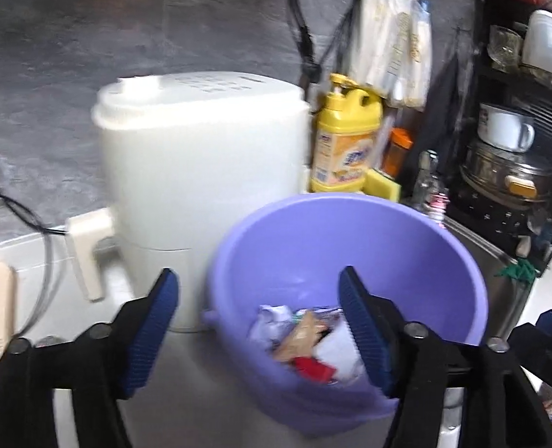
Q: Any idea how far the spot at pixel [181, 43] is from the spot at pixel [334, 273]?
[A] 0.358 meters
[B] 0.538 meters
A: A
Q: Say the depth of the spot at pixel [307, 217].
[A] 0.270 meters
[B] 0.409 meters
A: A
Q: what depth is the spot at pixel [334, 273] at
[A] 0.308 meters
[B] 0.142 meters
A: A
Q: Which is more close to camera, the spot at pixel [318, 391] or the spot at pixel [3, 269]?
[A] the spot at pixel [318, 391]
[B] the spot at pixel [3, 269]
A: A
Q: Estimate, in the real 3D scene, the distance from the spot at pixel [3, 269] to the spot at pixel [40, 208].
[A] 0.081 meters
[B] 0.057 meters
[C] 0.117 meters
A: C
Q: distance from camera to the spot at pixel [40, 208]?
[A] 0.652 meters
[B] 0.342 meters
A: B
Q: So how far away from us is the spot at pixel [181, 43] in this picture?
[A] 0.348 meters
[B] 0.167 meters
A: A
